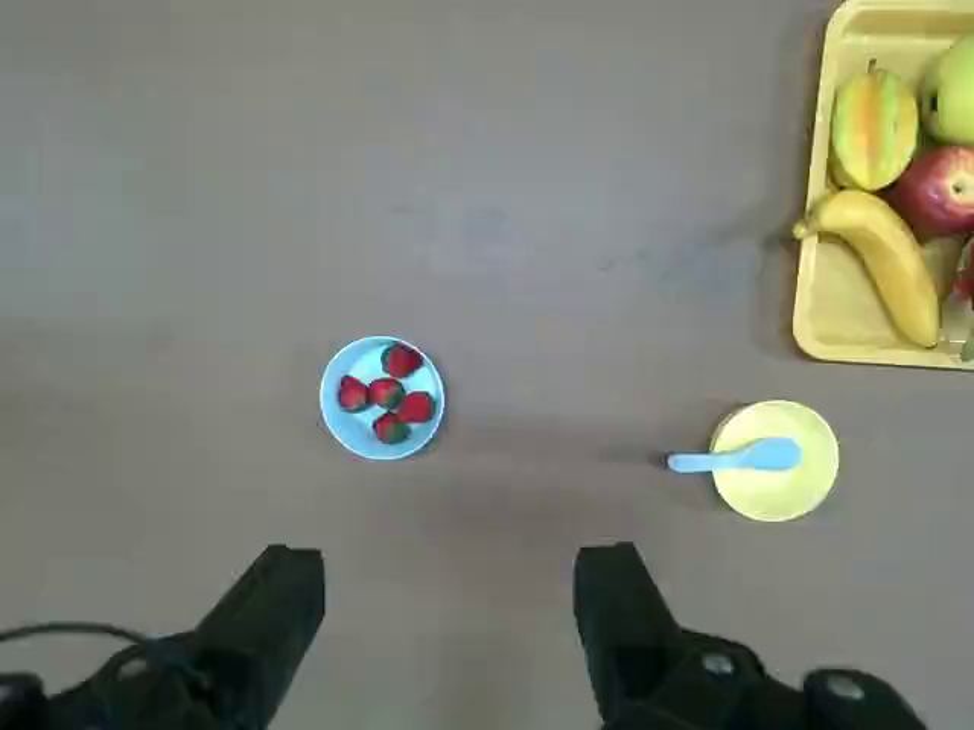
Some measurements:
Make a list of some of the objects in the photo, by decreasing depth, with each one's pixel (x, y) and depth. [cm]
- yellow bowl: [760, 496], 58.6 cm
- light blue bowl: [359, 358], 58.6 cm
- yellow tray: [839, 315], 58.4 cm
- blue spoon: [764, 453], 57.7 cm
- red strawberry: [352, 394], 57.7 cm
- red strawberry: [388, 428], 57.3 cm
- red strawberry: [399, 361], 57.0 cm
- red strawberry: [419, 406], 57.0 cm
- red strawberry: [387, 393], 56.9 cm
- yellow banana: [889, 250], 53.4 cm
- red apple: [935, 193], 50.6 cm

